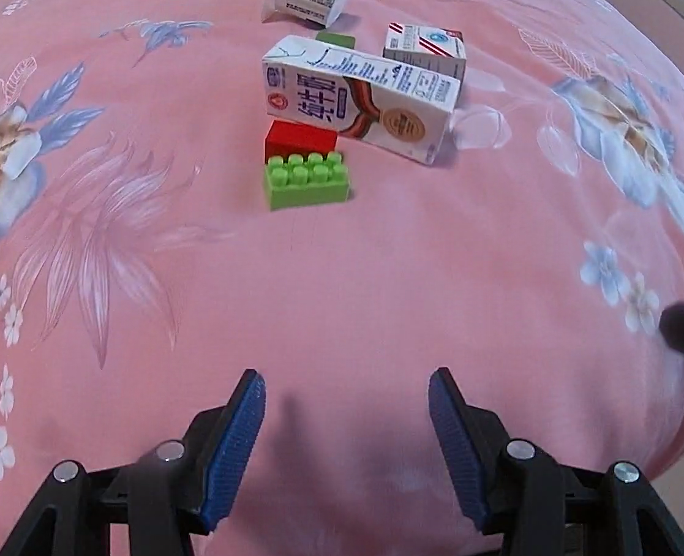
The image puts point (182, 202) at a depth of 19.3 cm.
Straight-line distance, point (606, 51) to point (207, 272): 58.4 cm.
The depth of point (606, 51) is 36.5 cm.
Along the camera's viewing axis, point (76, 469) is 6.2 cm out.
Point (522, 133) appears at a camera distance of 24.2 cm.
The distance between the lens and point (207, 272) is 17.6 cm.
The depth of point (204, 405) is 14.9 cm.
